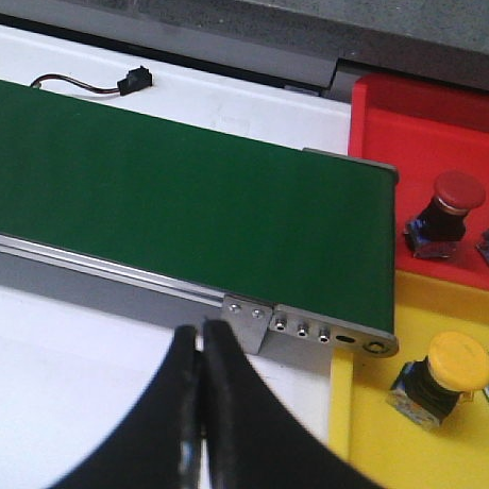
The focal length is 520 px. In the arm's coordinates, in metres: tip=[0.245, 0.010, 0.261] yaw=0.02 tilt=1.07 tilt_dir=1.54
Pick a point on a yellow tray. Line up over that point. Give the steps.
Yellow tray: pixel (483, 447)
Going straight down, the gripper lands: below the picture
Offset right in the picture ≈ 0.209 m
Offset up in the picture ≈ 0.066 m
Picture right, in the arm's axes = (cos(yaw), sin(yaw)) = (cos(0.02), sin(0.02)) = (1.000, 0.020)
Picture up, in the arm's axes = (-sin(yaw), cos(yaw)) = (-0.020, 1.000)
Move = offset right × picture right + offset up × picture up = 0.209 × (1.000, 0.020) + 0.066 × (-0.020, 1.000) = (0.208, 0.070) m
Target = tip + move = (0.245, 0.010) + (0.208, 0.070) = (0.453, 0.080) m
Distance to move = √(0.208² + 0.070²) = 0.219 m
Lined up already (within 0.02 m)? 0.219 ≥ 0.02, so no
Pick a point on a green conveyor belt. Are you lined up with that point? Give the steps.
Green conveyor belt: pixel (251, 218)
Going straight down, the gripper lands: below the picture
Offset right in the picture ≈ 0.049 m
Offset up in the picture ≈ 0.198 m
Picture right, in the arm's axes = (cos(yaw), sin(yaw)) = (cos(0.02), sin(0.02)) = (1.000, 0.020)
Picture up, in the arm's axes = (-sin(yaw), cos(yaw)) = (-0.020, 1.000)
Move = offset right × picture right + offset up × picture up = 0.049 × (1.000, 0.020) + 0.198 × (-0.020, 1.000) = (0.045, 0.199) m
Target = tip + move = (0.245, 0.010) + (0.045, 0.199) = (0.290, 0.209) m
Distance to move = √(0.045² + 0.199²) = 0.204 m
Lined up (within 0.02 m)? 0.204 ≥ 0.02, so no
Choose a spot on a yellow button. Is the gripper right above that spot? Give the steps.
Yellow button: pixel (459, 364)
Going straight down, the gripper lands: below the picture
Offset right in the picture ≈ 0.165 m
Offset up in the picture ≈ 0.088 m
Picture right, in the arm's axes = (cos(yaw), sin(yaw)) = (cos(0.02), sin(0.02)) = (1.000, 0.020)
Picture up, in the arm's axes = (-sin(yaw), cos(yaw)) = (-0.020, 1.000)
Move = offset right × picture right + offset up × picture up = 0.165 × (1.000, 0.020) + 0.088 × (-0.020, 1.000) = (0.163, 0.091) m
Target = tip + move = (0.245, 0.010) + (0.163, 0.091) = (0.408, 0.101) m
Distance to move = √(0.163² + 0.091²) = 0.187 m
Lined up (within 0.02 m)? 0.187 ≥ 0.02, so no
